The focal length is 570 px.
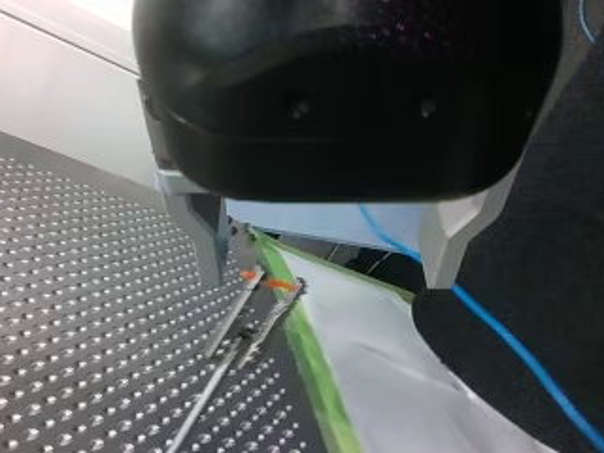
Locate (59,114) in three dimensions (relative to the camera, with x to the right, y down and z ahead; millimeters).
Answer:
(-470, -218, 1109)

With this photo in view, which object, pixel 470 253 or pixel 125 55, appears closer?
pixel 470 253

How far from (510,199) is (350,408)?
1.485 feet

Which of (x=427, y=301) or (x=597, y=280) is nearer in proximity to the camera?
(x=597, y=280)

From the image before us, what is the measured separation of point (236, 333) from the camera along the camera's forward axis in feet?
1.032

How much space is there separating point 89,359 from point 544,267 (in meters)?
0.606

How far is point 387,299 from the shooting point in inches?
34.88

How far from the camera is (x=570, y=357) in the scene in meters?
0.751

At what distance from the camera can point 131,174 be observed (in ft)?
3.969

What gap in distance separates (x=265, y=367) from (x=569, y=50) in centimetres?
91.8

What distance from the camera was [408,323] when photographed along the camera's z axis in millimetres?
875

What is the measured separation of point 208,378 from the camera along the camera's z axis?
47.0 cm

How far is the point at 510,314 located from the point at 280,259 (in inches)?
12.90

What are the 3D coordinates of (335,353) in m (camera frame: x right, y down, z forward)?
(0.037, 0.142, 0.634)

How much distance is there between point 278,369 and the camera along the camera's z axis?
53.9 centimetres

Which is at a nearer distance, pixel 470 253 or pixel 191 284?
pixel 191 284

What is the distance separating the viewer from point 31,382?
0.371 metres
